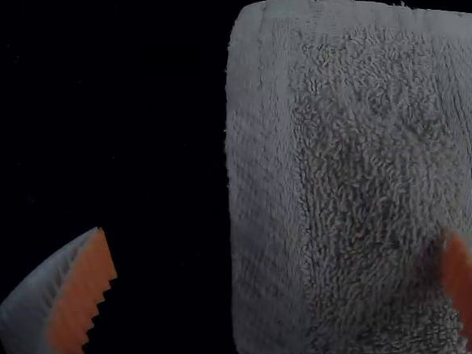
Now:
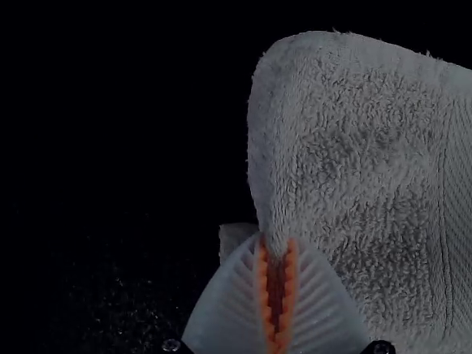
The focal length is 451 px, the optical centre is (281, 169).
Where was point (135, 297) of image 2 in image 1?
out of view
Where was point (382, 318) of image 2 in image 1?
out of view
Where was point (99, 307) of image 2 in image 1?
out of view
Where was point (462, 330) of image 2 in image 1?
out of view
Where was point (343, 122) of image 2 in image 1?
moved
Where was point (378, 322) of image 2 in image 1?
out of view
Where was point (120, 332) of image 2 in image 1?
out of view
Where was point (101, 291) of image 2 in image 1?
out of view
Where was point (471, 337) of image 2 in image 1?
out of view
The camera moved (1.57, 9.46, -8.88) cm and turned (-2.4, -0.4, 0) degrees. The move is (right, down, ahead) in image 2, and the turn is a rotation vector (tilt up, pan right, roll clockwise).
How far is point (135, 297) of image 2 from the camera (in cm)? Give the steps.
In image 1: out of view, so can't triangulate
Depth ≈ 18.0 cm
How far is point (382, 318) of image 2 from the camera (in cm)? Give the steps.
In image 1: out of view, so can't triangulate
Depth ≈ 15.2 cm
